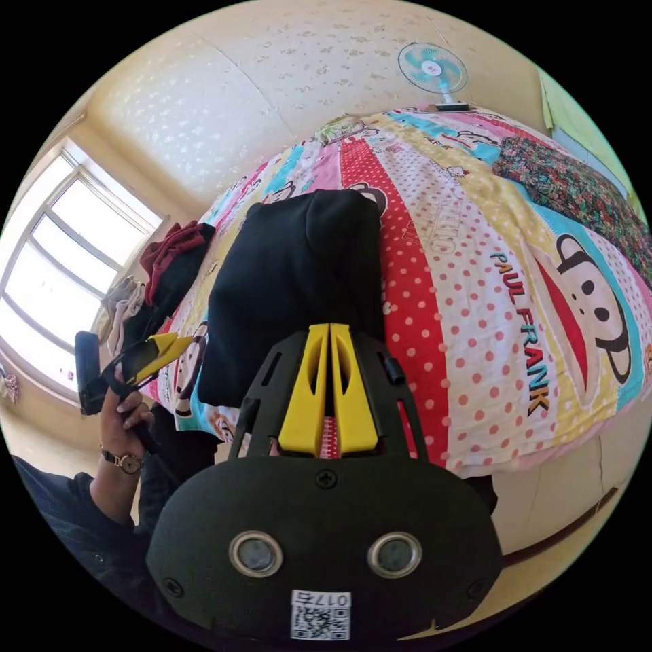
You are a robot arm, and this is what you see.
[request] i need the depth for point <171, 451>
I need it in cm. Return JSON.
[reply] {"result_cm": 29.4}
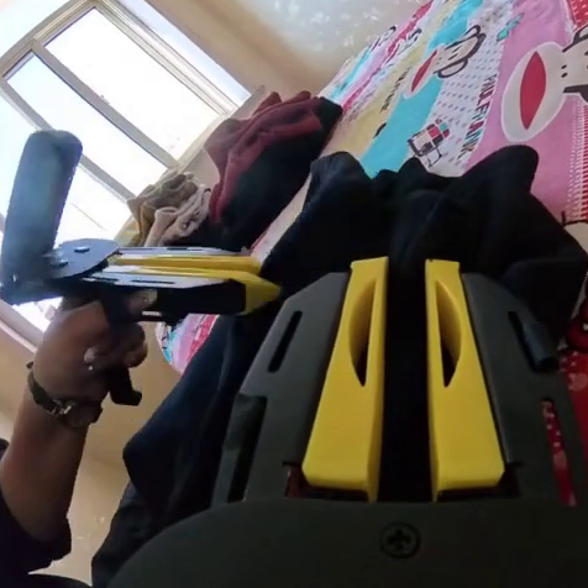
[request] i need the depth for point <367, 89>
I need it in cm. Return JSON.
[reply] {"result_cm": 70.0}
